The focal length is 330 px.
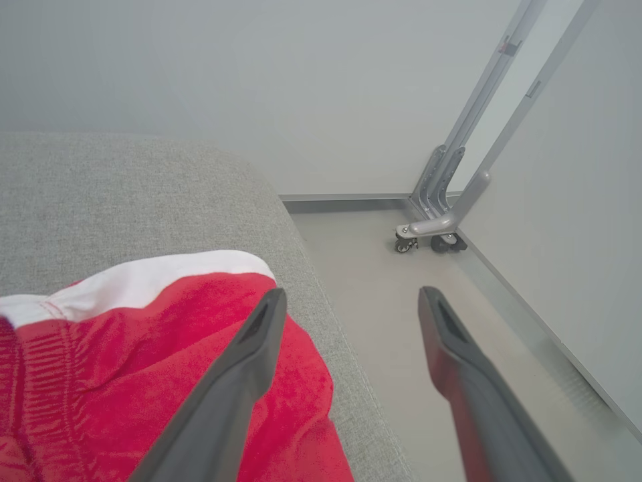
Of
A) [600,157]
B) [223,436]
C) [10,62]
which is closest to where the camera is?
[223,436]

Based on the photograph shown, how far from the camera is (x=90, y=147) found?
30.3 centimetres

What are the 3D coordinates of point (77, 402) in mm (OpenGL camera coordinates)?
(-92, -61, -124)

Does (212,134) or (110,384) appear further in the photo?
(212,134)

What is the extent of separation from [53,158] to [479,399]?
13.37 inches

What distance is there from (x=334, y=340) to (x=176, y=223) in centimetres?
14.5

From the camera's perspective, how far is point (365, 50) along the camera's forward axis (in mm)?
634

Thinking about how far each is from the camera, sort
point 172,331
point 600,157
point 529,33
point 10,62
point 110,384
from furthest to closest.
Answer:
point 529,33 > point 600,157 > point 10,62 > point 172,331 > point 110,384

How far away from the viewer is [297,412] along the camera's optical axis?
145mm

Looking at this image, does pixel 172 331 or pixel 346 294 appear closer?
pixel 172 331

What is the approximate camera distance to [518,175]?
703 mm

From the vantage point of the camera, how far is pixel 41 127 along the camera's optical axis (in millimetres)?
539

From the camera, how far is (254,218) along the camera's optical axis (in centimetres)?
29.4

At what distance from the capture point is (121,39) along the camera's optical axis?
0.497 meters

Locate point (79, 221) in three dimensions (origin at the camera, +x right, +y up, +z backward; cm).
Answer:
(-16.0, 1.2, -23.1)

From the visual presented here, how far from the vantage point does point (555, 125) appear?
2.056 feet

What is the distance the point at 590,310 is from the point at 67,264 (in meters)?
0.773

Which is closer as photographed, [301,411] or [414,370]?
[301,411]

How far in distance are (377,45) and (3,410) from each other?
27.70 inches

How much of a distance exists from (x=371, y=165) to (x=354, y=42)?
0.945ft

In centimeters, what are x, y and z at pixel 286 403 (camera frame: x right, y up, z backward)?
(-1.6, -7.4, -14.7)

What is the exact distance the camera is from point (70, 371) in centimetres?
12.8

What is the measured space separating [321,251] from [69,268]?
0.617 metres
